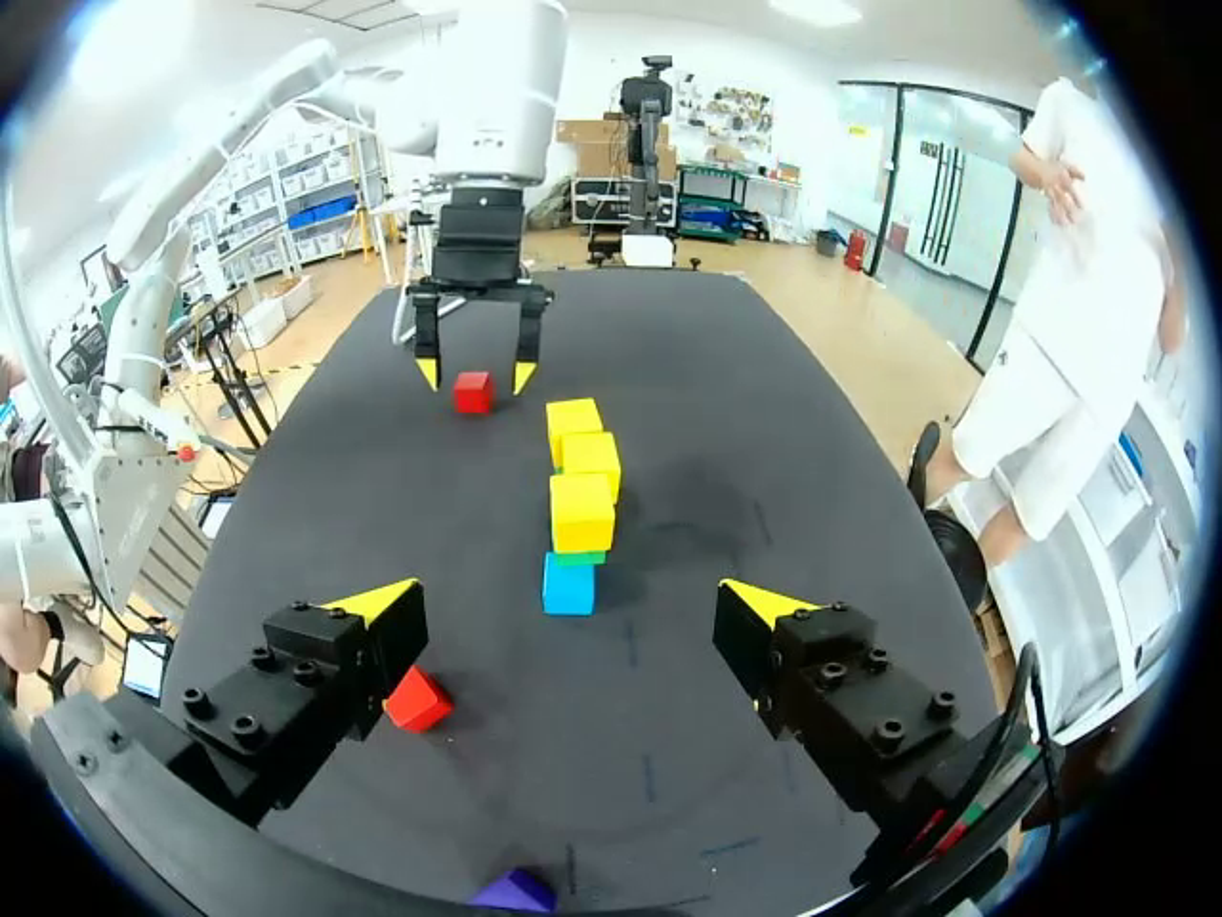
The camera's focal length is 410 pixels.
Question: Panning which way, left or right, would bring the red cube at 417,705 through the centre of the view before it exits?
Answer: Left.

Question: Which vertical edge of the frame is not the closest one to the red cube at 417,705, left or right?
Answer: Right.

